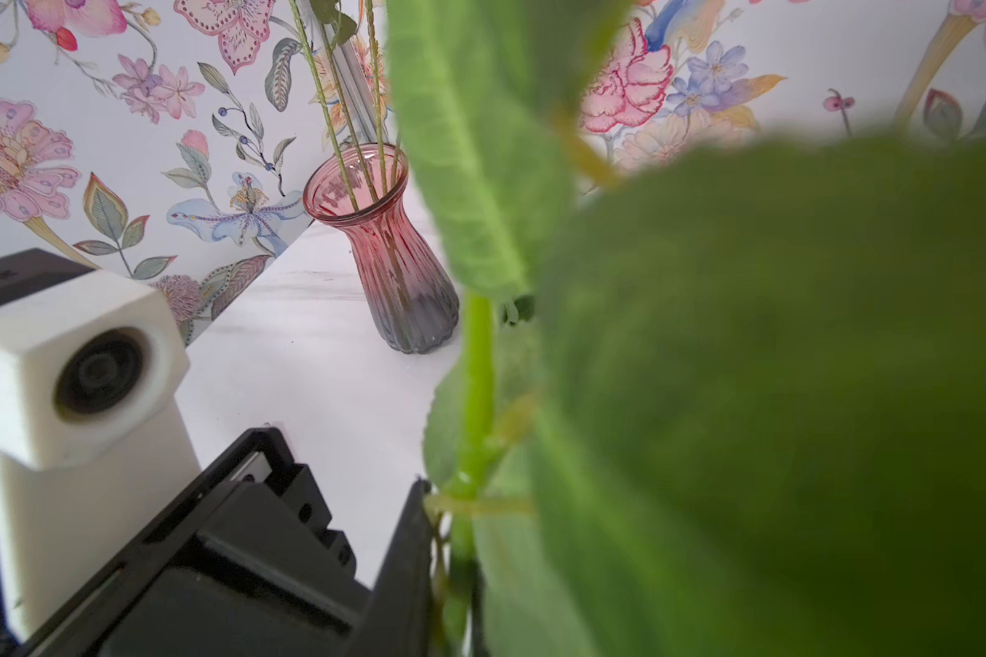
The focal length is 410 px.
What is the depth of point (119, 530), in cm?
11.2
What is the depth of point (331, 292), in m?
0.602
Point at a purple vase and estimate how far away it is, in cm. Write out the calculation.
Pixel: (409, 291)
Opposite edges: (347, 169), (447, 338)
Size in the image = √((447 - 347)² + (338 - 169)²) = 196 px
Real size ≈ 21.2 cm
Distance = focal length · real size / size in the image = 410 · 21.2 / 196 = 44.3 cm
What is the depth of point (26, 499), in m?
0.087
